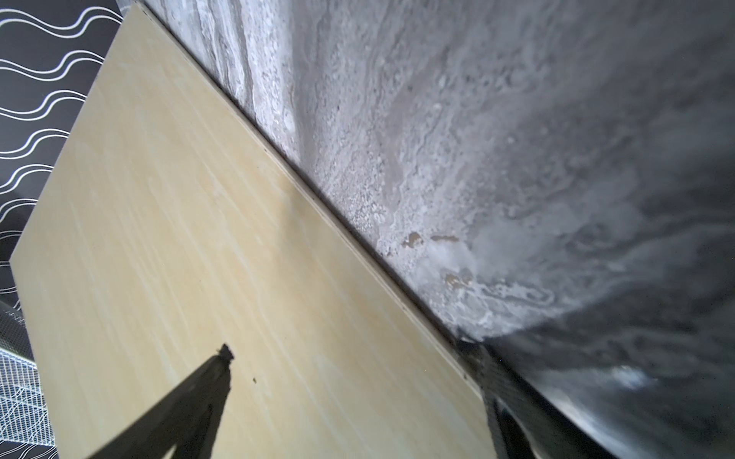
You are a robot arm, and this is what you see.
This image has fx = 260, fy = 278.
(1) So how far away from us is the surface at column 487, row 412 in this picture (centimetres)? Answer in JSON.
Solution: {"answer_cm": 9.1}
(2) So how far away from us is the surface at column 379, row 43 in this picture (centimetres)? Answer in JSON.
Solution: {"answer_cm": 7.0}
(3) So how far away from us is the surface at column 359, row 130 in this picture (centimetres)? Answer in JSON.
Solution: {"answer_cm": 9.3}
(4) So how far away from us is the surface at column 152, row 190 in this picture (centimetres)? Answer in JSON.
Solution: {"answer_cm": 23.0}
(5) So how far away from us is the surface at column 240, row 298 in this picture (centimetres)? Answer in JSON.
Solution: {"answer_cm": 17.2}
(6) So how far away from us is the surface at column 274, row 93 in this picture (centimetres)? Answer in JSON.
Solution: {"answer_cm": 12.9}
